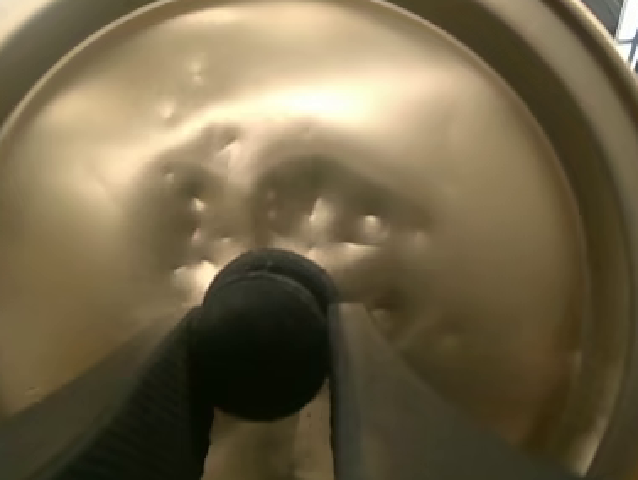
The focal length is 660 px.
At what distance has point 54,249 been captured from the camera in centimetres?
14.4

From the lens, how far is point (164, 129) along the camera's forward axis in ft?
0.46

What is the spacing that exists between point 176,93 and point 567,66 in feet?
0.27

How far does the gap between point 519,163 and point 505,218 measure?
1.2cm

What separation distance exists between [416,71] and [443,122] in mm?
13

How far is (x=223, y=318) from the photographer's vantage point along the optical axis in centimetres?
12.0

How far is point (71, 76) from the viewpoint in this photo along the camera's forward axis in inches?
5.61

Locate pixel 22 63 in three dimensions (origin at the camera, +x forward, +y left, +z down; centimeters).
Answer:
(13.8, 6.3, -3.7)

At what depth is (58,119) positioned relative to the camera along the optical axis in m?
0.14

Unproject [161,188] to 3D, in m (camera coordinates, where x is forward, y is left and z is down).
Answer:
(0.140, 0.033, -0.011)

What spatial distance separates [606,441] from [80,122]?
12.9cm

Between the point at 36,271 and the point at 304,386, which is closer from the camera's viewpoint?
the point at 304,386

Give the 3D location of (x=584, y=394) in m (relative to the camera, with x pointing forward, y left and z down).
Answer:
(0.139, -0.056, 0.032)

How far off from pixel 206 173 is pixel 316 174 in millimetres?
23

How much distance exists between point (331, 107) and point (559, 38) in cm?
4.9

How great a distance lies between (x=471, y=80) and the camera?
0.14 meters

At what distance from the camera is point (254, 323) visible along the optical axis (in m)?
0.12

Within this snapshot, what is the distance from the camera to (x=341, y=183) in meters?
0.14

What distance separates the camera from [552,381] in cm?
14.1
